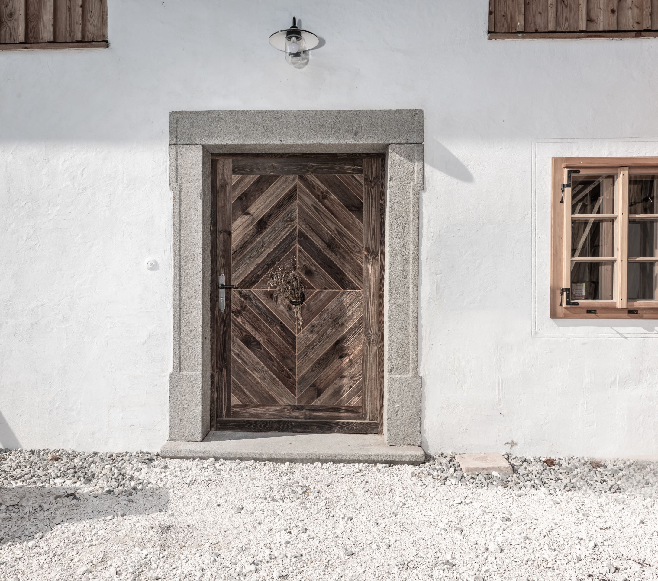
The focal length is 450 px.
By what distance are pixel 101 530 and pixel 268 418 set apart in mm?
1463

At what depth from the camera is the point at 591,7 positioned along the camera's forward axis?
3291 mm

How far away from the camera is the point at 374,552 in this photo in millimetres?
2252

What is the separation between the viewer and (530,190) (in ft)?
10.8

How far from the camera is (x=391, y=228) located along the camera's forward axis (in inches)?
131

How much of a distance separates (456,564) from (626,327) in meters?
2.22

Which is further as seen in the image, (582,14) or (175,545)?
(582,14)

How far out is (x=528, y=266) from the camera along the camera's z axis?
3305 mm

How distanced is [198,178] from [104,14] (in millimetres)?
1441

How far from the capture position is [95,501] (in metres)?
2.74

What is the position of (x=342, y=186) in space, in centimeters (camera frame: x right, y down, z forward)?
(11, -84, 358)

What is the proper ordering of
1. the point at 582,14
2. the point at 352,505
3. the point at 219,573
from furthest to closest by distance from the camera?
the point at 582,14 → the point at 352,505 → the point at 219,573

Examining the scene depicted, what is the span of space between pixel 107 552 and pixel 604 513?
2.77 m

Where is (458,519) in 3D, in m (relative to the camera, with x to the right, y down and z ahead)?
(0.74, 1.32, 2.56)

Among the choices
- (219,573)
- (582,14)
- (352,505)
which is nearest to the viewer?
(219,573)

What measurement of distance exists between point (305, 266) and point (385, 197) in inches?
32.8

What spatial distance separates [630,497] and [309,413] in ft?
7.38

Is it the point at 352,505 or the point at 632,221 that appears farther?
the point at 632,221

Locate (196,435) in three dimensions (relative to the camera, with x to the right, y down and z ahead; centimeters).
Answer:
(-101, 110, 340)

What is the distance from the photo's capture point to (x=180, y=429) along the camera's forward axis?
340 cm

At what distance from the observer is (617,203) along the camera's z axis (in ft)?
10.8

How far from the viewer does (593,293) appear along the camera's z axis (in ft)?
11.0

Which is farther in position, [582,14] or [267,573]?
[582,14]
